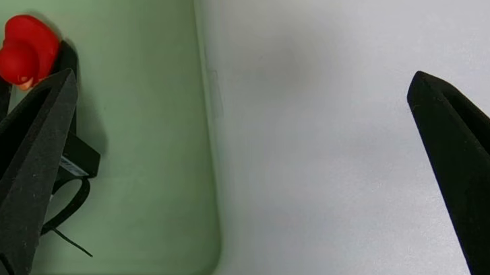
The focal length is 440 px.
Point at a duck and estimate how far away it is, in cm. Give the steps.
Pixel: (25, 50)
Endpoints: (12, 83), (40, 20)
Span in the image = sqrt((40 - 12)^2 + (83 - 20)^2) = 69 px
True span: about 4.8 cm
Distance from the camera = focal length * true span / span in the image = 440 * 4.8 / 69 = 30.6 cm
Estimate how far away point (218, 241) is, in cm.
28.7
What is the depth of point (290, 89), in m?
0.275
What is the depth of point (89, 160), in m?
0.291
